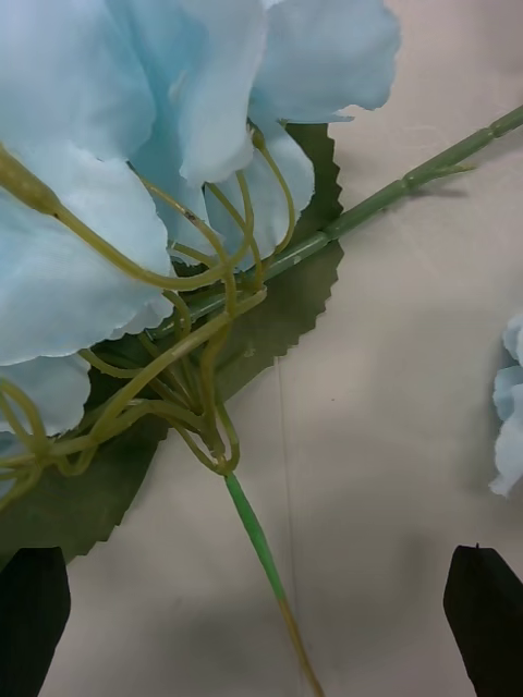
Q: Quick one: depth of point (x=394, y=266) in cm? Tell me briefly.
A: 14.8 centimetres or so.
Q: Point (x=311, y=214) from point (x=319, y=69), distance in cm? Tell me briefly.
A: Roughly 5.6 centimetres.
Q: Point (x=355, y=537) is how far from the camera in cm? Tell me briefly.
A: Approximately 15.1 centimetres.
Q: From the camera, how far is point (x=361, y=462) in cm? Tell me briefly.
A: Close to 15.0 centimetres.
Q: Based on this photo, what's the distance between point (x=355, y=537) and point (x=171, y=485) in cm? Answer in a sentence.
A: It's about 6.8 centimetres.
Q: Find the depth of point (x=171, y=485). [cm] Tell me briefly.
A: Roughly 13.8 centimetres from the viewpoint.
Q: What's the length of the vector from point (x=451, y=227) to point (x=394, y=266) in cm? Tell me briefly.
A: Looks like 2.6 centimetres.
